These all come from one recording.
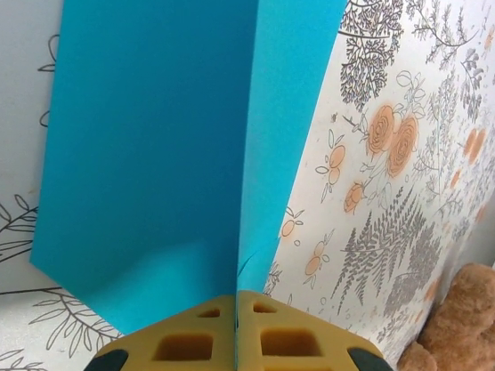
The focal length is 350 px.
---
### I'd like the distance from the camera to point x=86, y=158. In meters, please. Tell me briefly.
Roughly 0.079 m.

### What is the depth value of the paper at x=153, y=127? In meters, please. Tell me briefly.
Around 0.084 m.

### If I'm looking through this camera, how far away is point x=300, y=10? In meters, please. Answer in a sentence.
The camera is 0.108 m from point x=300, y=10.

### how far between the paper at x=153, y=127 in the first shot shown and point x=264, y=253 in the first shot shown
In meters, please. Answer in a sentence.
My estimate is 0.083 m.

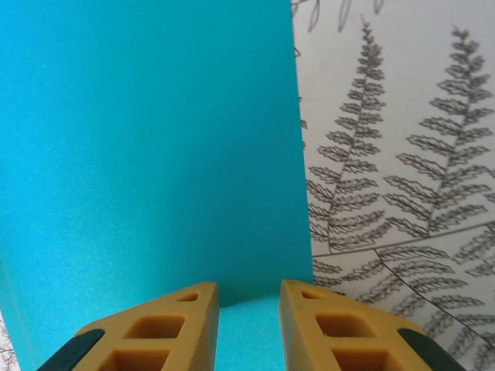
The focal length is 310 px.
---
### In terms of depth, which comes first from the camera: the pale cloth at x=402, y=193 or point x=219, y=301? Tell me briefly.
Closer: the pale cloth at x=402, y=193

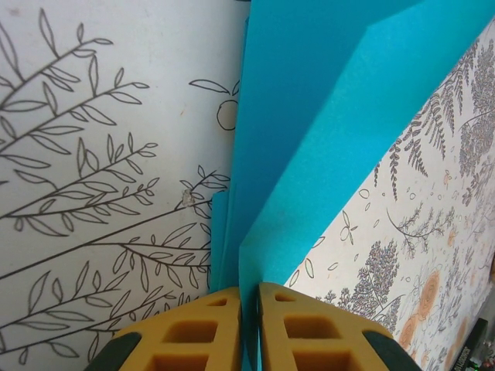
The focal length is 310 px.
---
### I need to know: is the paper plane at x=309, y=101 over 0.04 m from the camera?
yes

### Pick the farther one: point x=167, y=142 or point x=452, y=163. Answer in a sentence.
Point x=452, y=163 sits farther back.

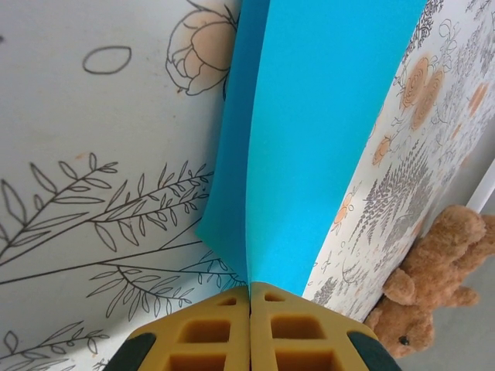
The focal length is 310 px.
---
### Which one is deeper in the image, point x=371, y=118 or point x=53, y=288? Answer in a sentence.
Point x=371, y=118 is farther.

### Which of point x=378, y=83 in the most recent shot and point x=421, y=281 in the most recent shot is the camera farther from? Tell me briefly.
Looks like point x=421, y=281 in the most recent shot.

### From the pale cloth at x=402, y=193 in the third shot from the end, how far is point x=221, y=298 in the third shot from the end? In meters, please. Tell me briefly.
0.064 m

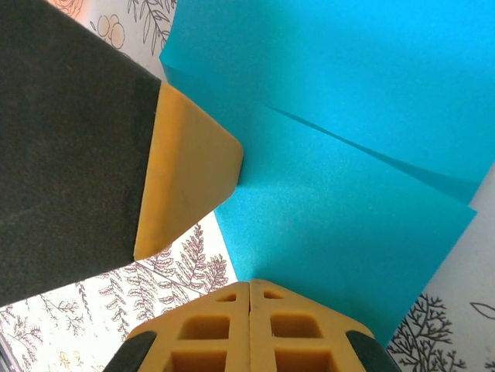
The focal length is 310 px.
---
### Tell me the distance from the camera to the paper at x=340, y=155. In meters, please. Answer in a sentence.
The camera is 0.074 m from the paper at x=340, y=155.

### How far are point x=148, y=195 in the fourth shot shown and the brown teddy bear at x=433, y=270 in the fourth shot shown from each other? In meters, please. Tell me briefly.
About 0.568 m apart.

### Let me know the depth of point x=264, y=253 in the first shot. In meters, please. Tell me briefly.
Around 0.148 m.

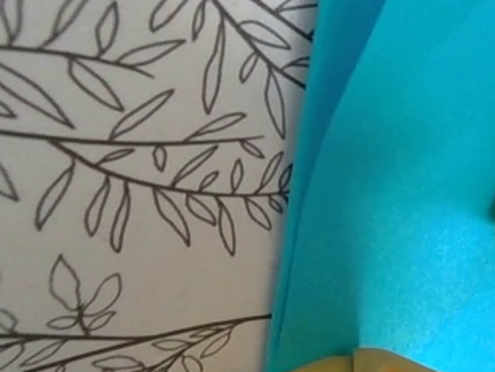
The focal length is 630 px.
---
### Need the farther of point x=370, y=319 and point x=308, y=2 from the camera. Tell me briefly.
Probably point x=370, y=319.

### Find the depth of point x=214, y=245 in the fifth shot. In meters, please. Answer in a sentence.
Point x=214, y=245 in the fifth shot sits about 0.103 m away.

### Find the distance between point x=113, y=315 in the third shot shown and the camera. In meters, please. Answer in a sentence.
It's roughly 0.069 m from the lens.

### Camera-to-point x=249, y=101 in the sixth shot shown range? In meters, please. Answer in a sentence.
The camera is 0.064 m from point x=249, y=101 in the sixth shot shown.

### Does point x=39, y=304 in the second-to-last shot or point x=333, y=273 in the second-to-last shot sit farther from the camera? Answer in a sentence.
Point x=39, y=304 in the second-to-last shot is more distant.

